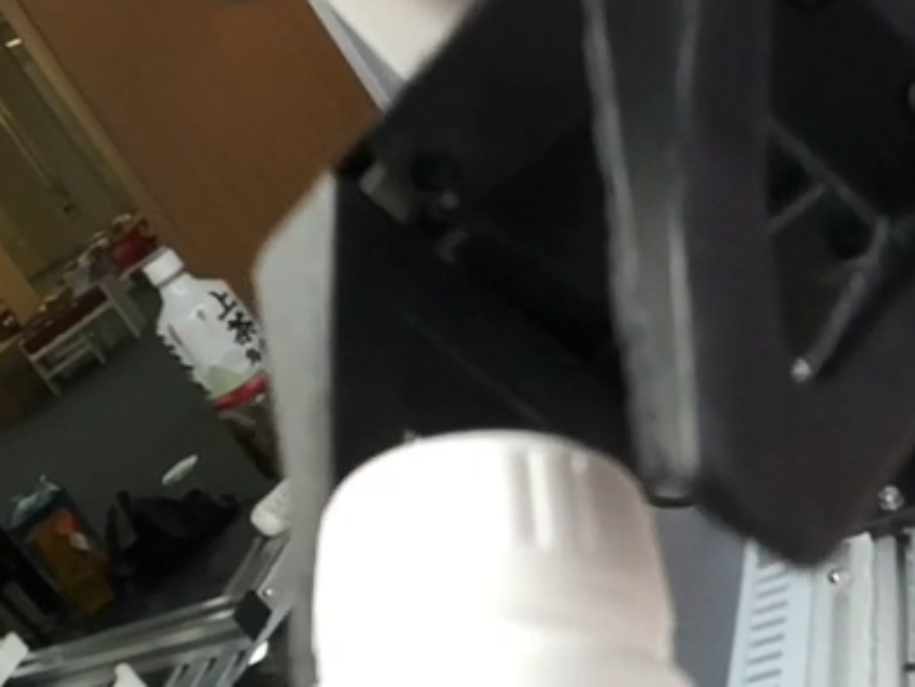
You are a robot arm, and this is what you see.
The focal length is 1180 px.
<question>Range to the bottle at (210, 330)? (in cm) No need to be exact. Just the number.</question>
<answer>96</answer>
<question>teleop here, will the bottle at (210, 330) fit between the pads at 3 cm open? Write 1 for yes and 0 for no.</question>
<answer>0</answer>
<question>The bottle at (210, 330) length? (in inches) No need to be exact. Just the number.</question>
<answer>5</answer>
